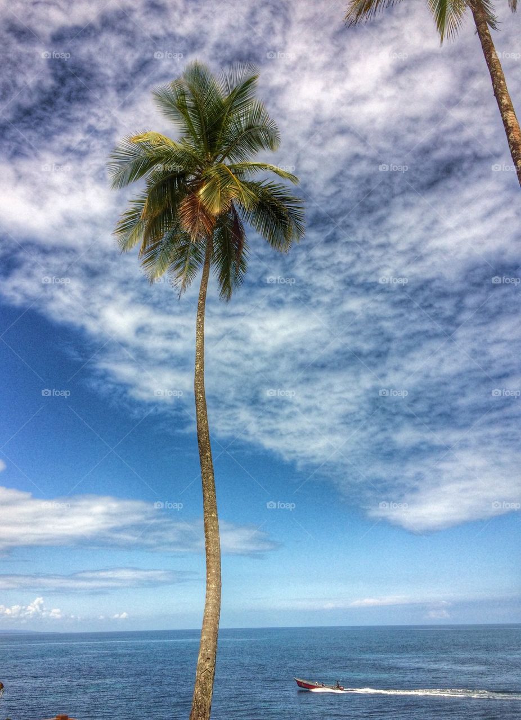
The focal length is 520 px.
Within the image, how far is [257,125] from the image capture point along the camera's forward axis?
15.4 m

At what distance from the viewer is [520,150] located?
10.4 metres

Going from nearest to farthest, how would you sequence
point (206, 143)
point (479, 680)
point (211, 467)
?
point (211, 467) → point (206, 143) → point (479, 680)

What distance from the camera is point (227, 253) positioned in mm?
16344

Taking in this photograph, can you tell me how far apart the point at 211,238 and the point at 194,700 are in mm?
11275

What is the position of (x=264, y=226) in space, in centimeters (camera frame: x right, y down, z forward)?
(13, -412, 1625)

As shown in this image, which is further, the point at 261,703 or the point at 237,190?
the point at 261,703

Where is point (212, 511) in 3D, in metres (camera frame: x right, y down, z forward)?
(-1.11, 3.49, 12.13)

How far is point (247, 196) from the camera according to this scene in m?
13.7

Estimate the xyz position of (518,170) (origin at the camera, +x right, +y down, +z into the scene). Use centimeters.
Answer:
(499, -367, 1015)

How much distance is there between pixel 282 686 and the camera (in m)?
69.9

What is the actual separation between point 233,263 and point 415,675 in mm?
79357

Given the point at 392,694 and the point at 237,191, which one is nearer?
the point at 237,191

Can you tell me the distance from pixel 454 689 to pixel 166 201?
6838 cm

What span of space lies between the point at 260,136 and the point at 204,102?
6.05 ft

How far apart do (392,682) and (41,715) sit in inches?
1751

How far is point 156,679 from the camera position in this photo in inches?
3098

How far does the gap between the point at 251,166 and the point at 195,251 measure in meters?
3.12

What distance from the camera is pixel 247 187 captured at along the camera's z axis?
15.0 m

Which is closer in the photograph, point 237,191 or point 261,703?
point 237,191

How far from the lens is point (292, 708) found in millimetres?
53688

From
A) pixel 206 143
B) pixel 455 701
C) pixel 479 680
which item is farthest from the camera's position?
pixel 479 680

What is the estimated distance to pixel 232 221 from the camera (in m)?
16.0
